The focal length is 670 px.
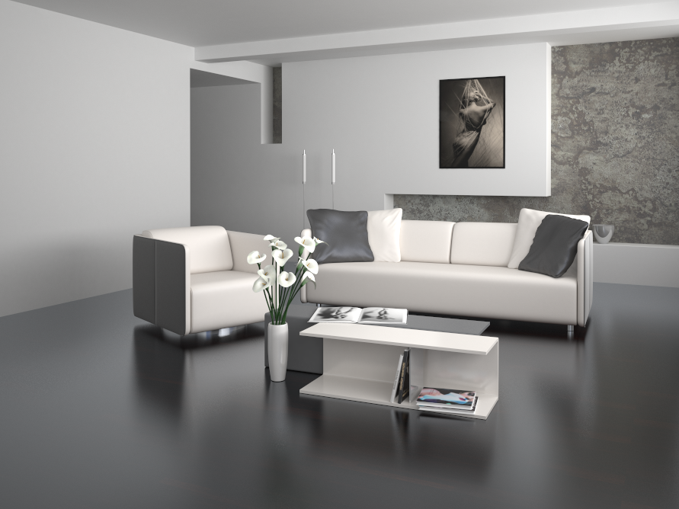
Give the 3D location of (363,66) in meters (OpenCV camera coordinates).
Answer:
(0.29, -2.22, 7.76)

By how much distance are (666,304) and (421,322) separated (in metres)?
3.10

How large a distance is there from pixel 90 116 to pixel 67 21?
841 mm

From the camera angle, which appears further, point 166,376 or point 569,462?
point 166,376

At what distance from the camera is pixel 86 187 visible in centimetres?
606

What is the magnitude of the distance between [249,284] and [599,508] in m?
2.94

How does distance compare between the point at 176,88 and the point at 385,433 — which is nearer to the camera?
the point at 385,433

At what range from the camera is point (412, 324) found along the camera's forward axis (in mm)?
3704

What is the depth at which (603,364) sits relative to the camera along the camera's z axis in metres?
4.04

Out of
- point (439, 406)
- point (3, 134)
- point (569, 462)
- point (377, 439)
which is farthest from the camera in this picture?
point (3, 134)

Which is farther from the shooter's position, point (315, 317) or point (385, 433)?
point (315, 317)

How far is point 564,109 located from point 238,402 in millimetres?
5199

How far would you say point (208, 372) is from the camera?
12.9ft

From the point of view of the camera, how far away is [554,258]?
16.0 ft

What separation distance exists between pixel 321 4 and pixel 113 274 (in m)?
3.20

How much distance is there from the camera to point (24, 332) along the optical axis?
4.92 m

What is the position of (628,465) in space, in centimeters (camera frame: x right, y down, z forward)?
(113, 82, 270)

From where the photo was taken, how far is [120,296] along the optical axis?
6.27 metres

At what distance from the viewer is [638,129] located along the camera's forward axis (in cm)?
678

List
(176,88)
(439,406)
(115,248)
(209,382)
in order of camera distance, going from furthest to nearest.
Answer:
(176,88)
(115,248)
(209,382)
(439,406)

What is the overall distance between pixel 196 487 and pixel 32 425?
3.48ft

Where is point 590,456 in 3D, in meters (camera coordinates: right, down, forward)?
(1.01, 0.81, 2.79)

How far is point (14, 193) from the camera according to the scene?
17.8 feet
